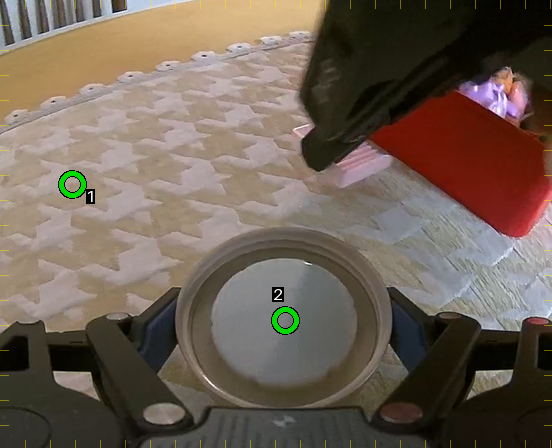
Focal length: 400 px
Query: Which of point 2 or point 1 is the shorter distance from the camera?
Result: Point 2
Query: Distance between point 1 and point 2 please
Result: ~0.170 meters
